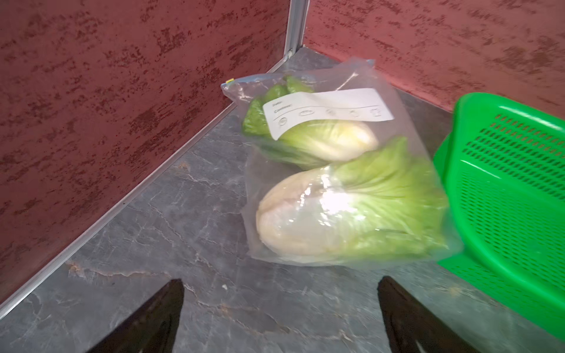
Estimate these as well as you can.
The shiny green perforated plastic basket at (499, 159): left or right of the hand? Reply in plain English.
Answer: Should be right.
How much further along its pointing direction must the tool tip go to reach the level of the shiny green perforated plastic basket at (499, 159)? [cm] Reply in plain English.
Answer: The shiny green perforated plastic basket at (499, 159) is 23.2 centimeters ahead.
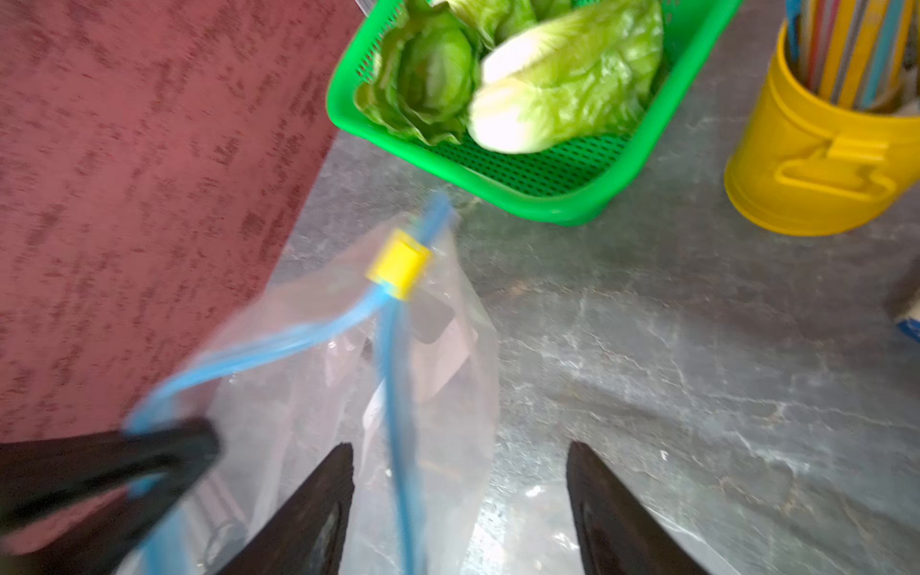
The yellow cup at (822, 164): left or right of the hand? Reply in plain English.
Answer: Should be right.
How much further along its pointing direction must the tool tip go to reach the level of the yellow cup at (822, 164)? [cm] Reply in plain English.
Answer: The yellow cup at (822, 164) is 11.6 centimeters ahead.
